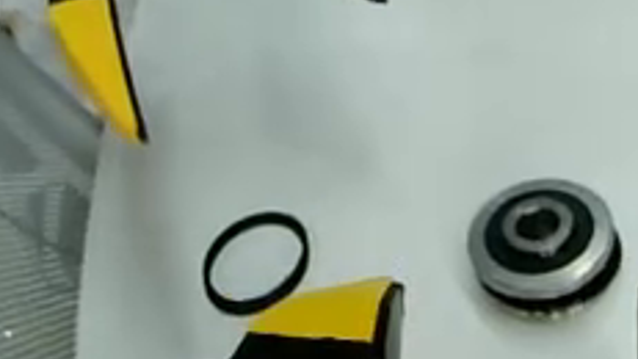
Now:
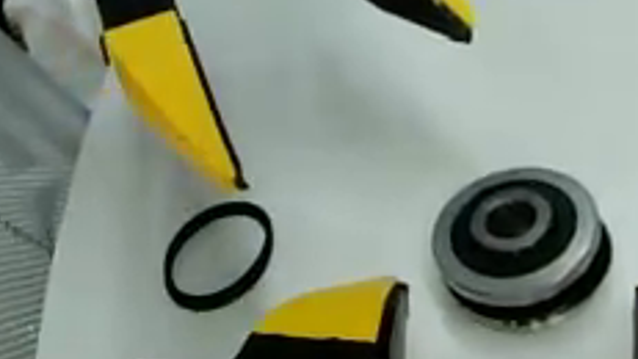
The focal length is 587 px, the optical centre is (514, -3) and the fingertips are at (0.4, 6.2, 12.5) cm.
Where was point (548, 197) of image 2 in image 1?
[569, 205]
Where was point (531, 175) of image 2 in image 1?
[554, 186]
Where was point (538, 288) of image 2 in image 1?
[561, 285]
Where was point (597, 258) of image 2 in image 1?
[610, 261]
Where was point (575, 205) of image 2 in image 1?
[592, 213]
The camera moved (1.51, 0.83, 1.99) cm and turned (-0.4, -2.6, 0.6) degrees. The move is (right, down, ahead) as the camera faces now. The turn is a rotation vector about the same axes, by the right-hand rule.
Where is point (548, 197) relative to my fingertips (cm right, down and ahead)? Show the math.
Match in image 1: (569, 205)
Lens distortion: small
With the camera's turn undone = (569, 205) rotated by (0.4, 2.6, -0.6) degrees = (598, 201)
Parallax in x = 598 − 548 = 50 px
Pixels from centre = 598 − 514 = 84 px
Depth = (focal length × move right − pixels from centre × move ahead) / parallax = (587 × 1.51 − 84 × 1.99) / 50 = (886.37 − 167.16) / 50 = 719.21 / 50 = 14.4 cm
Right of the camera ≈ 0.9 cm
Down from the camera ≈ 5.1 cm
From the fingertips = (right, down, depth) − fingertips = (0.9, 5.1, 14.4) − (0.4, 6.2, 12.5) = (0.5, -1.1, 1.9) cm
Between the fingers? no
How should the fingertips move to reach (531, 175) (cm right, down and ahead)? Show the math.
Match in image 1: (554, 186)
Lens distortion: small
With the camera's turn undone = (554, 186) rotated by (0.4, 2.6, -0.6) degrees = (583, 182)
Parallax in x = 583 − 531 = 52 px
Pixels from centre = 583 − 514 = 69 px
Depth = (focal length × move right − pixels from centre × move ahead) / parallax = (587 × 1.51 − 69 × 1.99) / 52 = (886.37 − 137.31) / 52 = 749.06 / 52 = 14.4 cm
Right of the camera = (x − centre x) × depth / focal length = (531 − 514) × 14.4 / 587 = 0.4 cm
Down from the camera = (y − centre y) × depth / focal length = (175 − (-3)) × 14.4 / 587 = 4.4 cm
From the fingertips = (right, down, depth) − fingertips = (0.4, 4.4, 14.4) − (0.4, 6.2, 12.5) = (0.0, -1.8, 1.9) cm
Between the fingers? no
